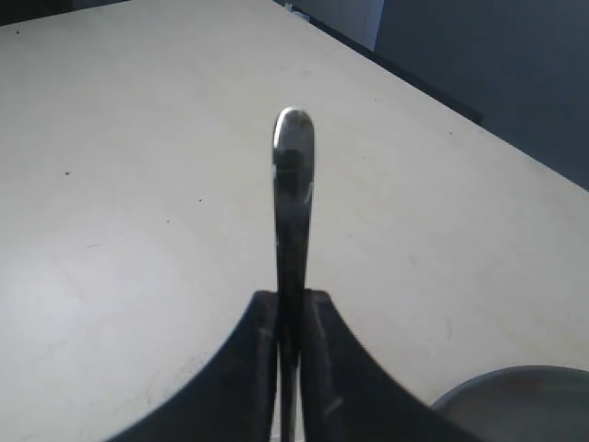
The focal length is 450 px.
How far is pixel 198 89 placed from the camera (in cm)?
50.0

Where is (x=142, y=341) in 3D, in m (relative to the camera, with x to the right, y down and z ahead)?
(-0.098, 0.078, 0.298)

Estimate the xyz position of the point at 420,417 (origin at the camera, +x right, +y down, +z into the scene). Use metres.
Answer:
(0.018, 0.028, 0.067)

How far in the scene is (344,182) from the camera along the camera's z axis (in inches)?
16.57

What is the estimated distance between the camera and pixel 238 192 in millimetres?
398

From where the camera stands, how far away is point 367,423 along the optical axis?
0.212ft

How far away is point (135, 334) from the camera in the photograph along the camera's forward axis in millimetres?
301

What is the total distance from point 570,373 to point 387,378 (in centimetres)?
28.6

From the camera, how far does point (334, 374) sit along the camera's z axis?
8.0 centimetres

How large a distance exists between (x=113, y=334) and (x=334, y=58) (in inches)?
16.90

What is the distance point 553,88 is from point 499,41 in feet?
0.359

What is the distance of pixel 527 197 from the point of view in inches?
16.93

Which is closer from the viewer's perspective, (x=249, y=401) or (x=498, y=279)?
(x=249, y=401)

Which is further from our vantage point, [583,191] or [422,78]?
[422,78]

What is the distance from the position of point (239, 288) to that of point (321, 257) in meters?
0.070

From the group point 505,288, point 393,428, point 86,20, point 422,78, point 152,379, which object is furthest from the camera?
point 422,78

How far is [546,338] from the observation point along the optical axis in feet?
1.087

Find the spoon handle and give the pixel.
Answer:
(294, 175)
